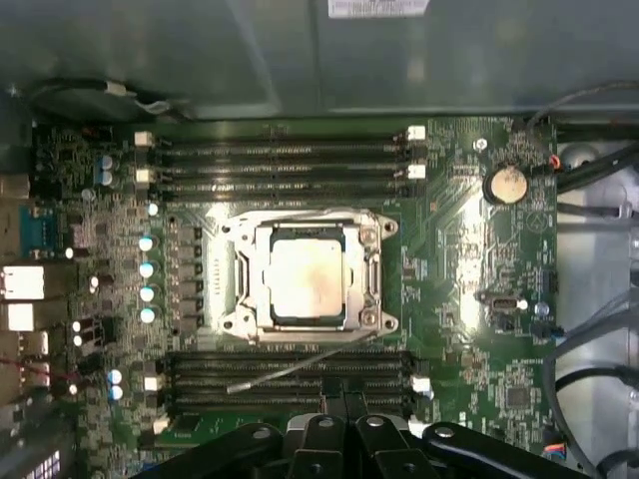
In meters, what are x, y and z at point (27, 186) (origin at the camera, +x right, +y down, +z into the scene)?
(-0.153, -0.031, 0.207)

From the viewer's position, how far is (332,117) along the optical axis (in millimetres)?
224

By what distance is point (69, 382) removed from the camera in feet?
0.74

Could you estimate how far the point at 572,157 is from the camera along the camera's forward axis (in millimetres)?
238

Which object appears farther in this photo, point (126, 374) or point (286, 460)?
point (126, 374)

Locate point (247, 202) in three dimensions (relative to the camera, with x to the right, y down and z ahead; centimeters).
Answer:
(-4.0, -2.4, 22.8)

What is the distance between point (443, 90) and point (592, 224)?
132 mm

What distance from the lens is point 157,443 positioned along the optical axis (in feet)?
0.69

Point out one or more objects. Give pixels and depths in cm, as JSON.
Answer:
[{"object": "closed cpu cover", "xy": [308, 277], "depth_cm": 22.1}]

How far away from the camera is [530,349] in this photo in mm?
227

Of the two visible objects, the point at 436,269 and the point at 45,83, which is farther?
the point at 436,269

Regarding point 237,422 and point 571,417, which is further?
point 571,417

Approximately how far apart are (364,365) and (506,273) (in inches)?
3.82

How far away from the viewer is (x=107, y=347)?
233mm

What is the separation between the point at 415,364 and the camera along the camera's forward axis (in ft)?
0.69

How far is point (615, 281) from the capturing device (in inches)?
9.37

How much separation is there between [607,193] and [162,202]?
0.878ft

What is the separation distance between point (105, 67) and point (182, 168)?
69mm
